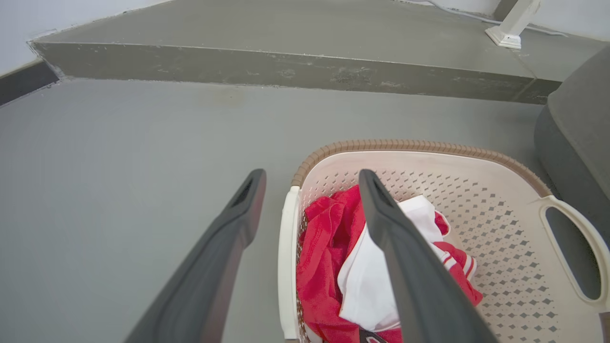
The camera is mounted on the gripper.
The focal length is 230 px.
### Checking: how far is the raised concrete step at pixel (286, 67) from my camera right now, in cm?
42.8 centimeters

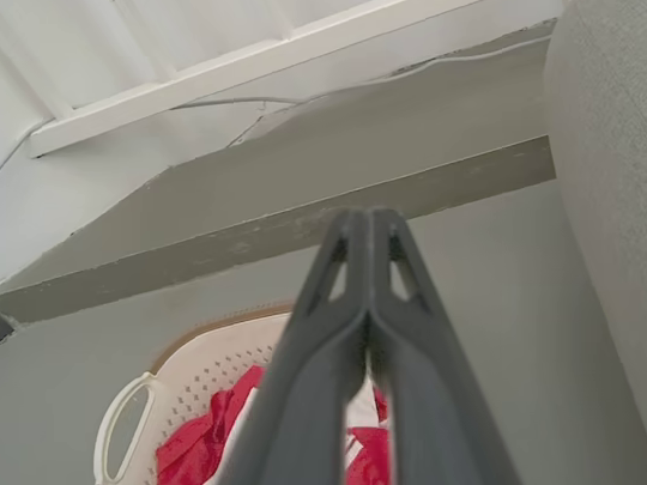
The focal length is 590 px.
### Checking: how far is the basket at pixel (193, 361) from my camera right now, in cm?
60.9 centimeters

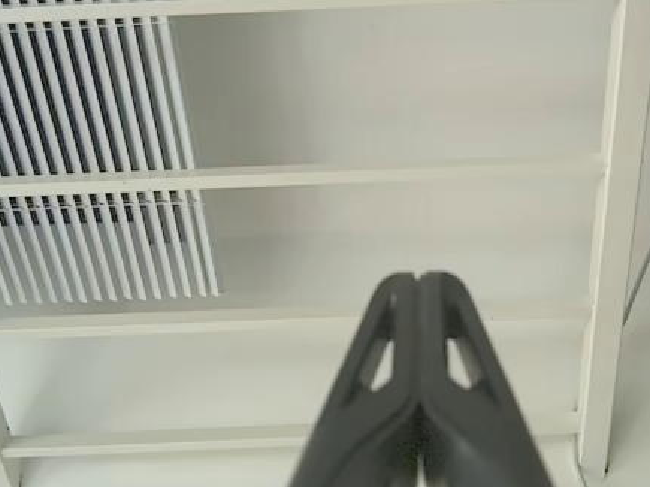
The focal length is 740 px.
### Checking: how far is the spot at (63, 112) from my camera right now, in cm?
86.8 centimeters

